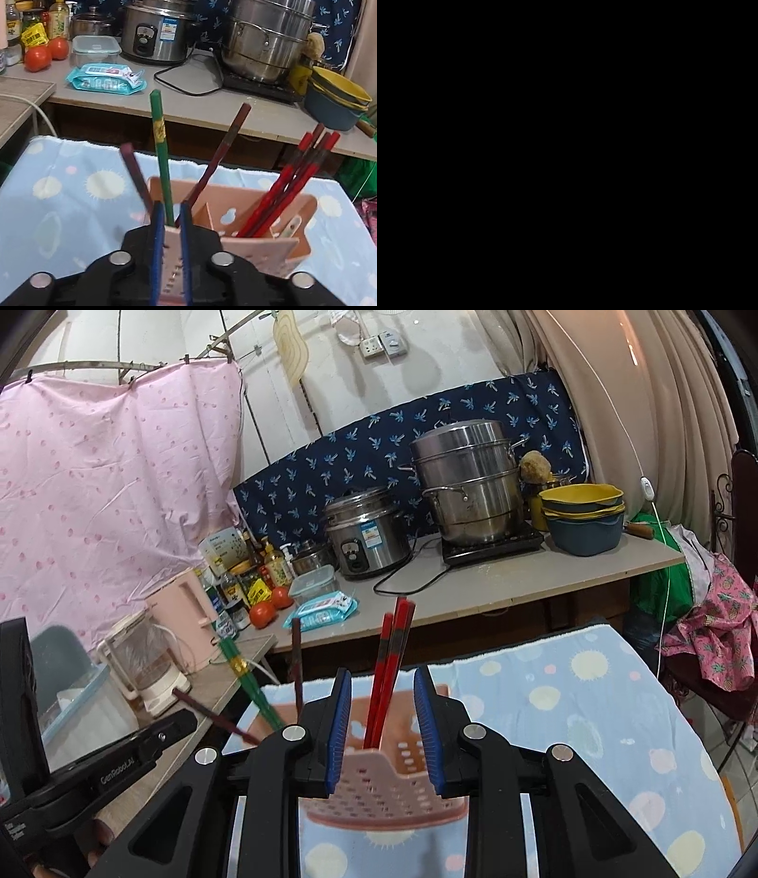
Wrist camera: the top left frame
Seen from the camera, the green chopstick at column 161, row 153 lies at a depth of 8 inches.
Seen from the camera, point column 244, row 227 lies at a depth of 10 inches.
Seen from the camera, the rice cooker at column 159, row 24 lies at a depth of 29 inches.
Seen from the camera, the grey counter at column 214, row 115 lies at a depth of 25 inches.
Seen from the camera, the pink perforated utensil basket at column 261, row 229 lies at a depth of 10 inches.
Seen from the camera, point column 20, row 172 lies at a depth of 14 inches.
